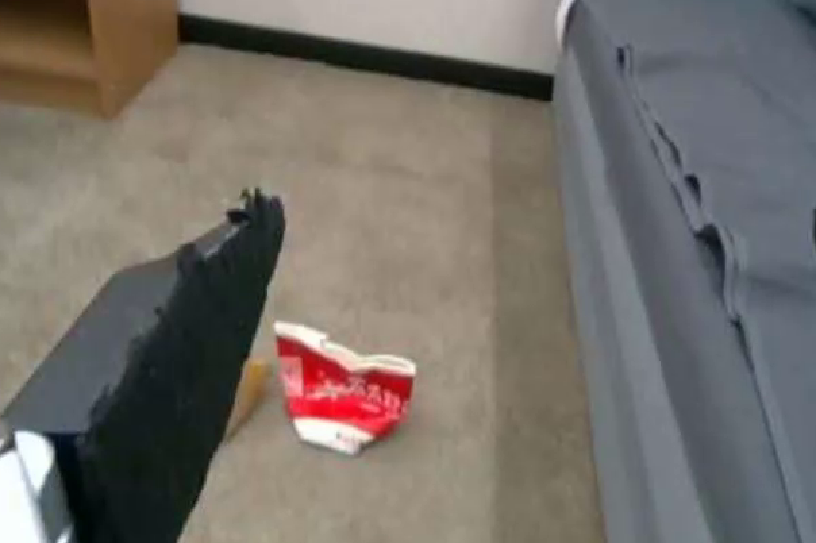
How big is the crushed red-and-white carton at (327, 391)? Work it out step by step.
Actual size ≈ 15.1 cm
Edges: (278, 375), (404, 416)
Apparent size = √((404 − 278)² + (416 − 375)²) = 133 px
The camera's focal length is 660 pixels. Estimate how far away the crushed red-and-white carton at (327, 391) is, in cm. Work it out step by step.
Distance from the camera = focal length × actual size ÷ apparent size = 660 × 15.1 ÷ 133 = 74.9 cm
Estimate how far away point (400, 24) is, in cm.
144.1
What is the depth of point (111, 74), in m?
1.144
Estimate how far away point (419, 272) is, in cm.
100.4
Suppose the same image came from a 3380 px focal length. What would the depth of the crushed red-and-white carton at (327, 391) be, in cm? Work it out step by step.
Distance from the camera = focal length × actual size ÷ apparent size = 3380 × 15.1 ÷ 133 = 383.7 cm
